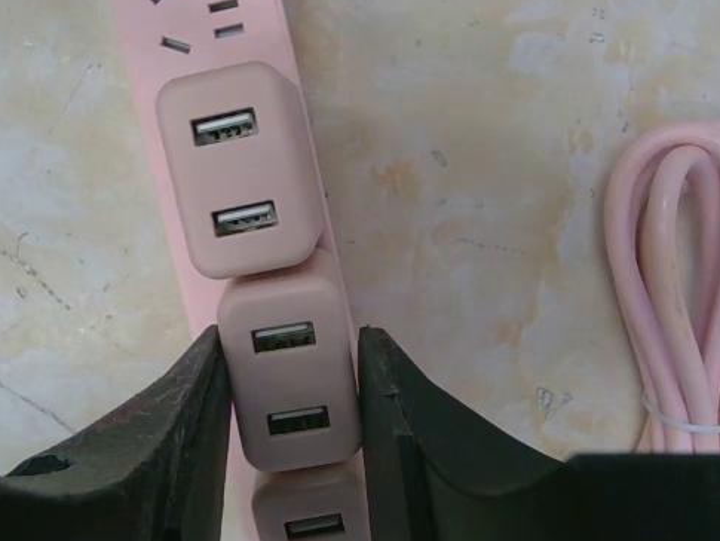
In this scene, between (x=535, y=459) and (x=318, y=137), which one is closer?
(x=535, y=459)

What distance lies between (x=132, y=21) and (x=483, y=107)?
0.339 feet

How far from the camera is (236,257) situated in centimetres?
12.4

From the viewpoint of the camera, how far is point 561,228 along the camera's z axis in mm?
205

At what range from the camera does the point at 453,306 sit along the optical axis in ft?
0.68

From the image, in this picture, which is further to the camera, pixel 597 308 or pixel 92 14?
pixel 597 308

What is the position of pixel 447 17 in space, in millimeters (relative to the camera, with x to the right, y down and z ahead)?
(26, -75, 190)

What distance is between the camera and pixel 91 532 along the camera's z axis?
0.181 ft

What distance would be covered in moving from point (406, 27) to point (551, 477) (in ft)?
0.56

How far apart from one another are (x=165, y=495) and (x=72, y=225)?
13.4 centimetres

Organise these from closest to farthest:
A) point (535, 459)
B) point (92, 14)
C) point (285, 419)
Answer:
point (535, 459) < point (285, 419) < point (92, 14)

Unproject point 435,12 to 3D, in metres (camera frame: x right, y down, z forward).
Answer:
(0.022, -0.076, 0.189)

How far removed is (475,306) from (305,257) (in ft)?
0.32

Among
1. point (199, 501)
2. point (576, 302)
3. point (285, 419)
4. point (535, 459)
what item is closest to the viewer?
point (535, 459)

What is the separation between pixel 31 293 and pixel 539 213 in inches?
6.37

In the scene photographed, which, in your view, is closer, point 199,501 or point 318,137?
point 199,501

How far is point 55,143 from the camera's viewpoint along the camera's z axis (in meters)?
0.19

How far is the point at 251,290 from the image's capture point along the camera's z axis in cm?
12.6

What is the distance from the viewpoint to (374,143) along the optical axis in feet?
0.64

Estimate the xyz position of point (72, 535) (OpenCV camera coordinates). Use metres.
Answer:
(-0.023, 0.022, 0.051)

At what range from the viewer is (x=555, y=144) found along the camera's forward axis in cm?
20.0

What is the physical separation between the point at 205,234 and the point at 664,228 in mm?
145

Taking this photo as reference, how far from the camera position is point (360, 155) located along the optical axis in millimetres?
196
